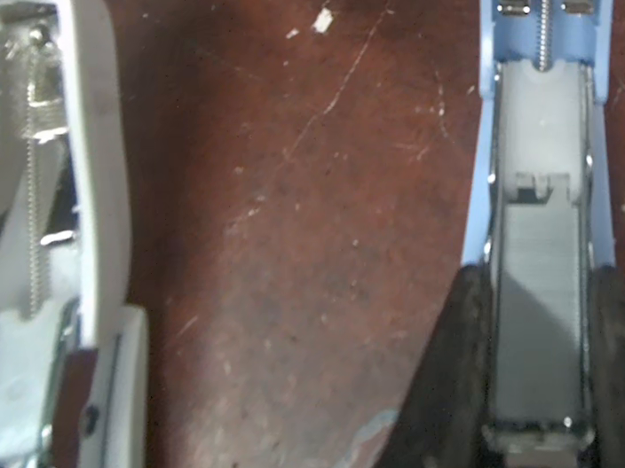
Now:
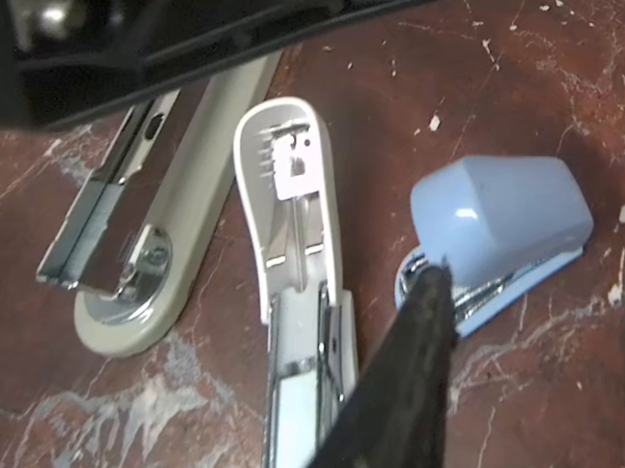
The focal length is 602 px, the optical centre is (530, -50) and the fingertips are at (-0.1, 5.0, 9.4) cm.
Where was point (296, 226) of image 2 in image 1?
[43, 189]
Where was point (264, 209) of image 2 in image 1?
out of view
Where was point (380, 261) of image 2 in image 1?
[208, 253]
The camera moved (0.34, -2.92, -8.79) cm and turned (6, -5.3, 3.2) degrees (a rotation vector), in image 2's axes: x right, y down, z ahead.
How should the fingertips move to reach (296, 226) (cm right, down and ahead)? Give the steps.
In image 1: (43, 189)
Lens distortion: small
Without the rotation = (43, 189) rotated by (-6, 5.3, -3.2) degrees = (123, 272)
Shift in x = 123 - 296 = -173 px
Pixels from centre = 123 - 530 = -407 px
Depth = (focal length · move right - pixels from centre · move ahead) / shift = (602 · 0.34 - (-407) · (-8.79)) / (-173) = (204.68 - 3577.53) / (-173) = -3372.85 / (-173) = 19.5 cm
Right of the camera ≈ -7.6 cm
Down from the camera ≈ 8.4 cm
Offset = (right, down, depth) - fingertips = (-7.6, 8.4, 19.5) - (-0.1, 5.0, 9.4) = (-7.5, 3.4, 10.1) cm
Between the fingers? no
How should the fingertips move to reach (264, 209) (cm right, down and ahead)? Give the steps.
In image 1: out of view, so can't triangulate
Depth ≈ 19.0 cm
Right of the camera ≈ -8.4 cm
Down from the camera ≈ 7.7 cm
Offset = (right, down, depth) - fingertips = (-8.4, 7.7, 19.0) - (-0.1, 5.0, 9.4) = (-8.3, 2.7, 9.6) cm
Between the fingers? no
